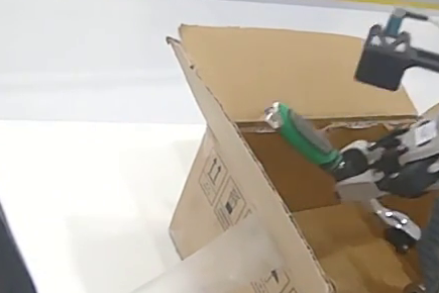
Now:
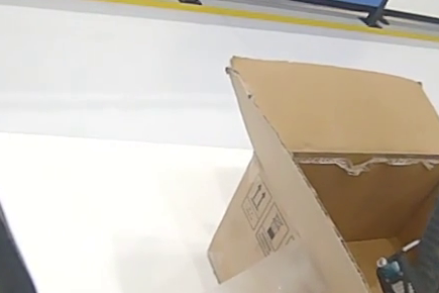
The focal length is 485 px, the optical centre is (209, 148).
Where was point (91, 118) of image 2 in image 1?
[61, 99]
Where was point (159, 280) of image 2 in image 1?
[122, 263]
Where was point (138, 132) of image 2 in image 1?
[111, 111]
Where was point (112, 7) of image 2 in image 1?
out of view
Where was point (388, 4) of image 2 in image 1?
out of view
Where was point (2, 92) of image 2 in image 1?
out of view
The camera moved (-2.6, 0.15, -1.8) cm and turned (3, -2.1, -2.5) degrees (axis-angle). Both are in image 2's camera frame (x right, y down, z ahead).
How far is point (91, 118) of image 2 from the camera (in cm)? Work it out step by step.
Same point in image 1: (61, 99)
Lens distortion: small
Corrected for the turn = (61, 99) rotated by (-3, 2.1, 2.5) degrees = (82, 119)
Disparity in x = 82 - 91 = -9 px, too small to triangulate
Depth ≈ 168.6 cm
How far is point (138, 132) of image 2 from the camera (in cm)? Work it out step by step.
Same point in image 1: (111, 111)
Lens distortion: small
Corrected for the turn = (111, 111) rotated by (-3, 2.1, 2.5) degrees = (131, 133)
Disparity in x = 131 - 138 = -7 px, too small to triangulate
Depth ≈ 170.8 cm
